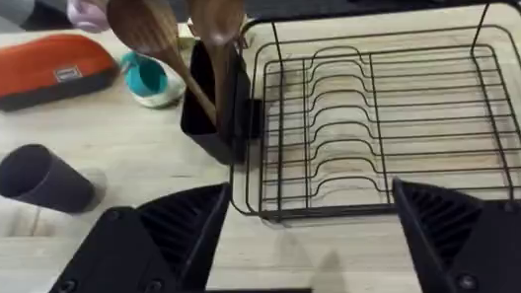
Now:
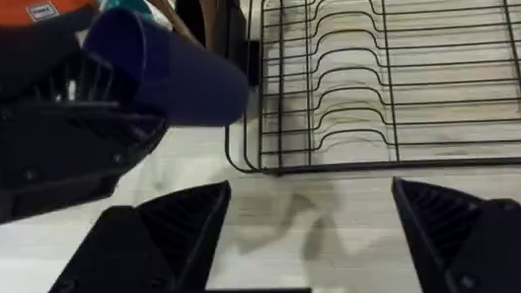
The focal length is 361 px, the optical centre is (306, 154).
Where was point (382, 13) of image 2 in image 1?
[371, 76]
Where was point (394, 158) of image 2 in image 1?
[385, 203]
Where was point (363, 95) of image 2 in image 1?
[356, 146]
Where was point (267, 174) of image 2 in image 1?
[267, 218]
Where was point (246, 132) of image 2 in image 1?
[248, 180]
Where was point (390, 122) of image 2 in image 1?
[380, 171]
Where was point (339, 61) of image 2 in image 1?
[334, 117]
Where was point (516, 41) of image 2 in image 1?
[490, 101]
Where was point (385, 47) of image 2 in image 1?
[374, 105]
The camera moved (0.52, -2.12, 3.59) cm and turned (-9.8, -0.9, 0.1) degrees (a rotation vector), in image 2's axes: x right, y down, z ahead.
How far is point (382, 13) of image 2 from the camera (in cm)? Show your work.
Match in image 1: (371, 76)
Lens distortion: small
Corrected for the turn = (371, 76) rotated by (9.8, 0.9, -0.1) degrees = (380, 8)
Parallax in y = 8 - 13 = -5 px, too small to triangulate
Depth ≈ 51.6 cm
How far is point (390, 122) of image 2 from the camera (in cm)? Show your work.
Match in image 1: (380, 171)
Lens distortion: small
Corrected for the turn = (380, 171) rotated by (9.8, 0.9, -0.1) degrees = (386, 109)
Parallax in y = 109 - 122 = -13 px
Pixels from centre = 109 - 154 = -45 px
Depth = (focal length · move down - pixels from centre · move ahead) / parallax = (361 · (-2.12) - (-45) · 3.59) / (-13) = (-765.32 - (-161.55)) / (-13) = -603.77 / (-13) = 46.4 cm
